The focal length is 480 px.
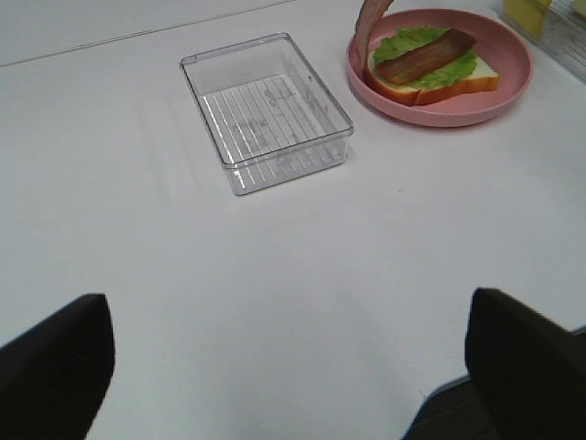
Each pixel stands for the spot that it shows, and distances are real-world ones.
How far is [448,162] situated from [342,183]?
0.112 m

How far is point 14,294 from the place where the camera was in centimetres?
41.5

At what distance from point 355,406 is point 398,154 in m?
0.260

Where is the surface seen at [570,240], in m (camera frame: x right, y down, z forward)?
(0.243, 0.018, 0.428)

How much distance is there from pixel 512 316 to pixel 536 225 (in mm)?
379

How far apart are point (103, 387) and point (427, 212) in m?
0.380

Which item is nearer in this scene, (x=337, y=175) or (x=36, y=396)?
(x=36, y=396)

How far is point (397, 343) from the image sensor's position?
1.231ft

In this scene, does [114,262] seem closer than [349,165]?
Yes

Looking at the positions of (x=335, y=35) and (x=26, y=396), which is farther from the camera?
(x=335, y=35)

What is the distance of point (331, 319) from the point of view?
389mm

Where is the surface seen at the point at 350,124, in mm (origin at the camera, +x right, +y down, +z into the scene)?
(56, -92, 461)

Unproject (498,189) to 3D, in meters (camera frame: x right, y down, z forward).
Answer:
(0.198, -0.029, 0.466)

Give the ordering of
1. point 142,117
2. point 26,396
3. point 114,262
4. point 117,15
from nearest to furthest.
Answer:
1. point 26,396
2. point 114,262
3. point 142,117
4. point 117,15

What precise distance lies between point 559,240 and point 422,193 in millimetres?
122

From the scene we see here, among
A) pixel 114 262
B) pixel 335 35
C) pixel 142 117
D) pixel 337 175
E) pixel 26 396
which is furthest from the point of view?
pixel 335 35

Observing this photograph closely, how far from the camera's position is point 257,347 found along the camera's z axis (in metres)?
0.377

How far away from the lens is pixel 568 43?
0.561 metres

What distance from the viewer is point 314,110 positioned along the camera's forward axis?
1.785ft

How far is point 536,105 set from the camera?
540mm

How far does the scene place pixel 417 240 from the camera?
43.3 centimetres

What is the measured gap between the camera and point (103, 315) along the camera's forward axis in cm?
11.5

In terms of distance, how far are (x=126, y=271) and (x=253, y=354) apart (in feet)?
0.456
